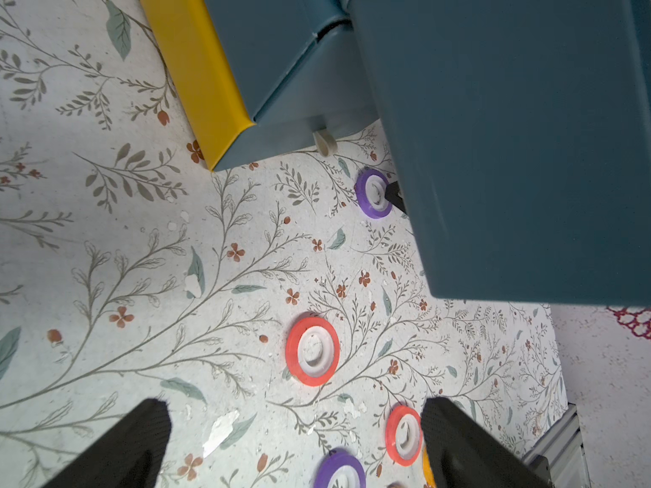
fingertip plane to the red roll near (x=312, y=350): 0.127 meters
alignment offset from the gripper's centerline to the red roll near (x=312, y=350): 0.008 meters to the right / 0.099 meters down
